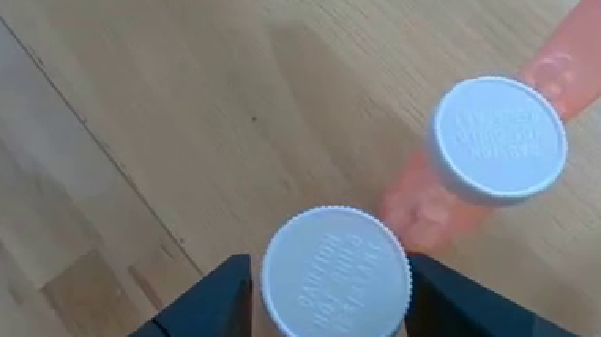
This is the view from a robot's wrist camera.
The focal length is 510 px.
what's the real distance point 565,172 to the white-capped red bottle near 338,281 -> 11.6 centimeters
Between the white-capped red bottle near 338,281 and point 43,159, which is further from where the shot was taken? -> Point 43,159
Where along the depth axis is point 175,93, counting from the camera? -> 16.7 centimeters
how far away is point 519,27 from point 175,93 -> 12.5 centimeters
